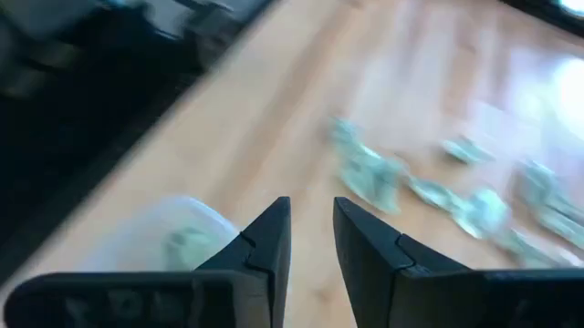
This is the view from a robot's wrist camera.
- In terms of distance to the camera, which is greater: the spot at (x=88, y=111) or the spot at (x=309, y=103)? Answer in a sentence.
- I think the spot at (x=88, y=111).
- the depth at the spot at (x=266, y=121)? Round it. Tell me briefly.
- 0.28 m, roughly.
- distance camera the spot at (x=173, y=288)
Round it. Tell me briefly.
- Close to 0.03 m.
